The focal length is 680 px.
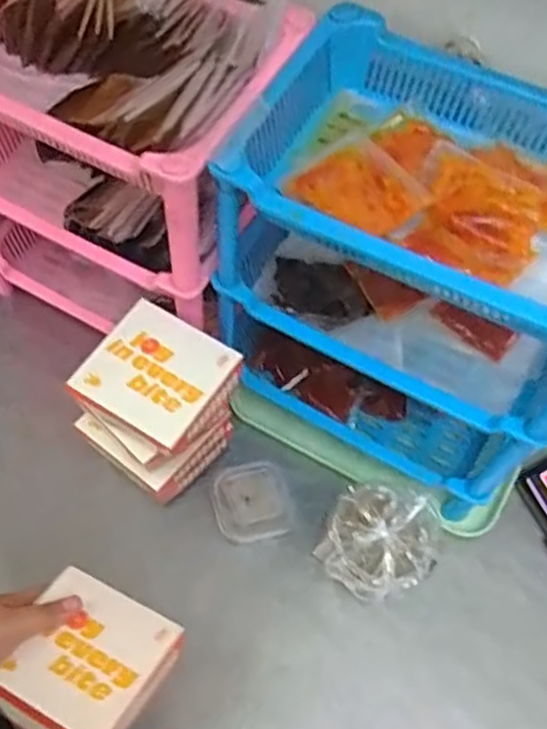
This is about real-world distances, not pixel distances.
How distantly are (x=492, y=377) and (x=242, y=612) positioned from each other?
32.0cm

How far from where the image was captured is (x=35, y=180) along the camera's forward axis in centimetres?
74.0

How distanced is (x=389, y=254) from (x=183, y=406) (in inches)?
7.94

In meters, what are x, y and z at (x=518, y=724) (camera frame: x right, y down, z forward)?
(0.219, 0.328, 0.626)

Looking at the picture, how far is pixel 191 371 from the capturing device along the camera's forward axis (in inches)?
22.90

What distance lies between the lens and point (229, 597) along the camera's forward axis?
0.657m

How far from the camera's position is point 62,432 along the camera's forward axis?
2.385 ft

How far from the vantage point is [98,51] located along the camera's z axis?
57.8 centimetres

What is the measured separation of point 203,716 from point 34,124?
1.733 ft

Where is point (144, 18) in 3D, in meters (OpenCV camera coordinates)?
(-0.107, -0.276, 0.566)

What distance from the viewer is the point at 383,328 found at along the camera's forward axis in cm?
64.9

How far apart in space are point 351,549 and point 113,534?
24.2 centimetres

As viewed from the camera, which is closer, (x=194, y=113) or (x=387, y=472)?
(x=194, y=113)

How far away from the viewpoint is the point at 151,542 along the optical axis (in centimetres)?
67.3

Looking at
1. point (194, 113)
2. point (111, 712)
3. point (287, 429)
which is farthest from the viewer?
point (287, 429)

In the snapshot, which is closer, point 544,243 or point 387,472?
point 544,243

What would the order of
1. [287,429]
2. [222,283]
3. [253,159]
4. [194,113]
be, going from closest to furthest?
[194,113] → [253,159] → [222,283] → [287,429]

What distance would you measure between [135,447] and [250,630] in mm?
220

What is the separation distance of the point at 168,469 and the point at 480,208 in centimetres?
33.5

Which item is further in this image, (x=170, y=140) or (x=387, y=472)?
(x=387, y=472)

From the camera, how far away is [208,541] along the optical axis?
0.683 metres

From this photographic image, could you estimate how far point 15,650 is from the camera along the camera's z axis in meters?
0.458

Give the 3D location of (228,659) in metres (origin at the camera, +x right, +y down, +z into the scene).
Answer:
(-0.044, 0.282, 0.629)
